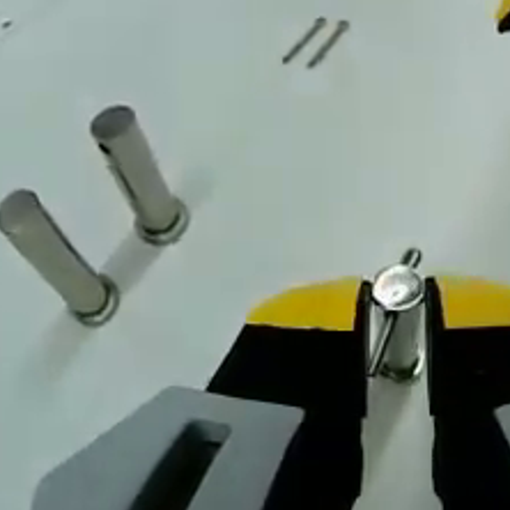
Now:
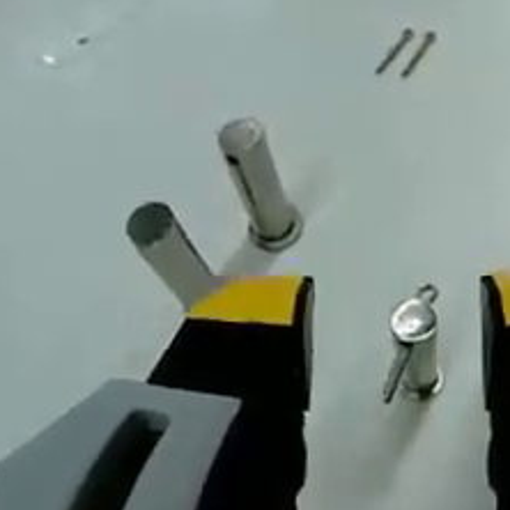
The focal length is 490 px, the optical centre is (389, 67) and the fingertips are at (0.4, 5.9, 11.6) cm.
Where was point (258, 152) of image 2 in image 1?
[133, 141]
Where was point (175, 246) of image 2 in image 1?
[45, 237]
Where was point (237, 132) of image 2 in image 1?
[109, 119]
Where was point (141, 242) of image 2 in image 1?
[8, 231]
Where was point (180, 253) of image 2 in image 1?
[52, 245]
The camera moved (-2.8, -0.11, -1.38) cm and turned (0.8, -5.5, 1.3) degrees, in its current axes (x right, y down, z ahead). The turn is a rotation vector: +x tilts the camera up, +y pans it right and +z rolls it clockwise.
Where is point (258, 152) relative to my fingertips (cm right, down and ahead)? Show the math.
Match in image 1: (133, 141)
Lens distortion: too large to triangulate
Depth ≈ 18.7 cm
Right of the camera ≈ -5.2 cm
Down from the camera ≈ 3.4 cm
Offset = (right, down, depth) − fingertips = (-5.2, 3.4, 18.7) − (0.4, 5.9, 11.6) = (-5.6, -2.5, 7.1) cm
Would the fingertips close on that exact spot? no
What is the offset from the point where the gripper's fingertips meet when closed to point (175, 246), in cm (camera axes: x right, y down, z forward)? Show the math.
Match in image 1: (45, 237)
Lens distortion: too large to triangulate
Depth ≈ 15.5 cm
Right of the camera ≈ -7.7 cm
Down from the camera ≈ 6.4 cm
Offset = (right, down, depth) − fingertips = (-7.7, 6.4, 15.5) − (0.4, 5.9, 11.6) = (-8.1, 0.5, 3.9) cm
Would the fingertips close on that exact spot? no
